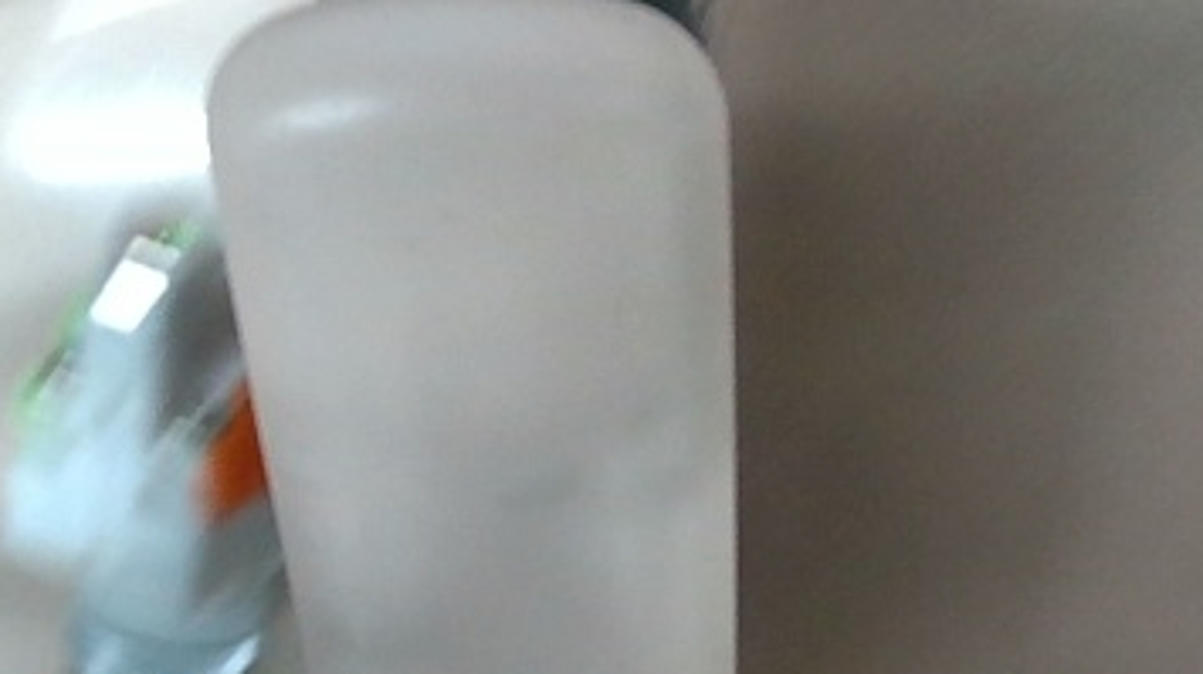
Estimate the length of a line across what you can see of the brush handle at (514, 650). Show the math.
Actual span ~ 4.1 cm
Edge pixels: (308, 657), (728, 644)
Span in the image = sqrt((728 - 308)**2 + (657 - 644)**2) = 420 px
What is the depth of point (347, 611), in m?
0.122
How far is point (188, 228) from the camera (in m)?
0.197
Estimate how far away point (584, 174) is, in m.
0.108
